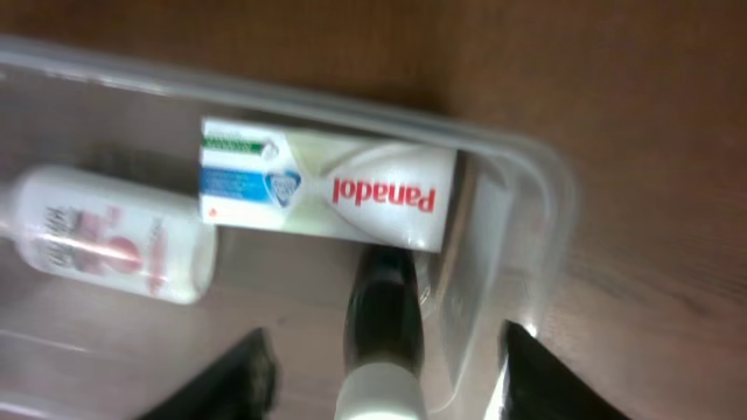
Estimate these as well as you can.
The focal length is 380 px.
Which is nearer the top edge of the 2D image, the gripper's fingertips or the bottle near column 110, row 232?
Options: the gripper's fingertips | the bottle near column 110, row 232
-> the bottle near column 110, row 232
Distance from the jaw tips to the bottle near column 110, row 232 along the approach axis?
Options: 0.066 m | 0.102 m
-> 0.102 m
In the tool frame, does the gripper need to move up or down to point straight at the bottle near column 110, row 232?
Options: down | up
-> down
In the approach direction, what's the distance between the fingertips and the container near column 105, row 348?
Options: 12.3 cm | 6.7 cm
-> 12.3 cm
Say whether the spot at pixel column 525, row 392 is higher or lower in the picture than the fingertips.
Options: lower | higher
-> lower
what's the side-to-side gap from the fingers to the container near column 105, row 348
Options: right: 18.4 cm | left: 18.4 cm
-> left: 18.4 cm
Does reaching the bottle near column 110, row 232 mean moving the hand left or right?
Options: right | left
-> left
